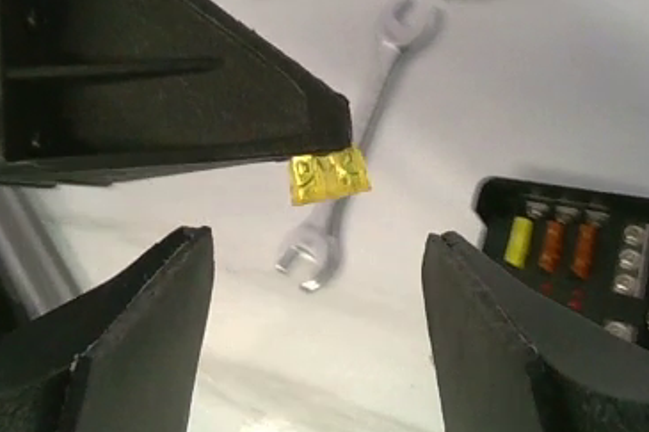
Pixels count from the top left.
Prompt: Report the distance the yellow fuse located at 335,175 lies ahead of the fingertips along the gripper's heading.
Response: Approx. 21 mm.

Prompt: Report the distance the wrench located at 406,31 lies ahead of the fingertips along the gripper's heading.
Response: Approx. 223 mm.

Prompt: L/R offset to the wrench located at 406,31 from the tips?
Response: Right 47 mm.

